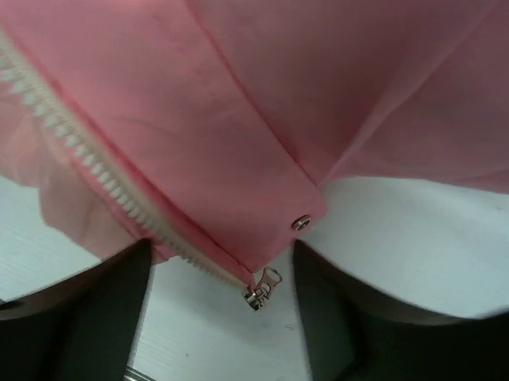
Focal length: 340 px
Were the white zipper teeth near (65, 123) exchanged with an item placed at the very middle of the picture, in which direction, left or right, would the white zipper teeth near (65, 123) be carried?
right
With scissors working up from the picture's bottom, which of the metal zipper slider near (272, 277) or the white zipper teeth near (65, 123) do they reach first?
the metal zipper slider
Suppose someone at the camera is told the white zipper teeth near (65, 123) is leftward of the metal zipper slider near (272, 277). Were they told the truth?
yes
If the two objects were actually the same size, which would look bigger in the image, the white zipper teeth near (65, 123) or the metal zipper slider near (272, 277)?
the white zipper teeth
